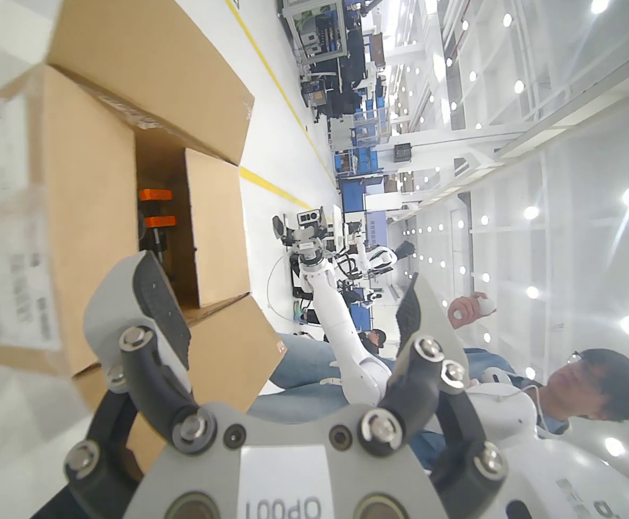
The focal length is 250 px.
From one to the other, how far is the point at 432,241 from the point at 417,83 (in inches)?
174.75

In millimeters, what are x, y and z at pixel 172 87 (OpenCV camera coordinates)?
(-151, -184, 250)

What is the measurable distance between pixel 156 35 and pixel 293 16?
4646 millimetres

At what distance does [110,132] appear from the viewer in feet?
0.685

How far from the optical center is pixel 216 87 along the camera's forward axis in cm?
32.1

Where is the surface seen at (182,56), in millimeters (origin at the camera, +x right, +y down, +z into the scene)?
(-141, -220, 251)

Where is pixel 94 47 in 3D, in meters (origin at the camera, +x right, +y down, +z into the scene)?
(-0.169, -0.165, 0.166)

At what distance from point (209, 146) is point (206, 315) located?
0.238 metres

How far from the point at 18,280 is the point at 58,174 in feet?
0.310

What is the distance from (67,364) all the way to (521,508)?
469mm

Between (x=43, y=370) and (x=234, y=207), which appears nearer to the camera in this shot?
(x=43, y=370)

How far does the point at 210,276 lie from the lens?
14.60 inches

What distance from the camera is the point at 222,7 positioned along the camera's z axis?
6.256 feet

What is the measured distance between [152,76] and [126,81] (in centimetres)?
3.3

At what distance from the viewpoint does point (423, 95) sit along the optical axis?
6904 millimetres

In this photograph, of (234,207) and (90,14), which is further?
(234,207)

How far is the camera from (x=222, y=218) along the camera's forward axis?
40.0cm

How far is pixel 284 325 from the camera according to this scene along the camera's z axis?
3.042 meters

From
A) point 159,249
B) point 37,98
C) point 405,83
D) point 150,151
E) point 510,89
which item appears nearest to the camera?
point 37,98

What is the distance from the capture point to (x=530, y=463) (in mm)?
305

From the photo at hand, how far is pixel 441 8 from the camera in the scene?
18.743 feet

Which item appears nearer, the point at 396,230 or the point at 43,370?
the point at 43,370

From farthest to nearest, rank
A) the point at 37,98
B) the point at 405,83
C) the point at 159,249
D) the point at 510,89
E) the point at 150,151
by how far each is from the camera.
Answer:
the point at 405,83
the point at 510,89
the point at 159,249
the point at 150,151
the point at 37,98
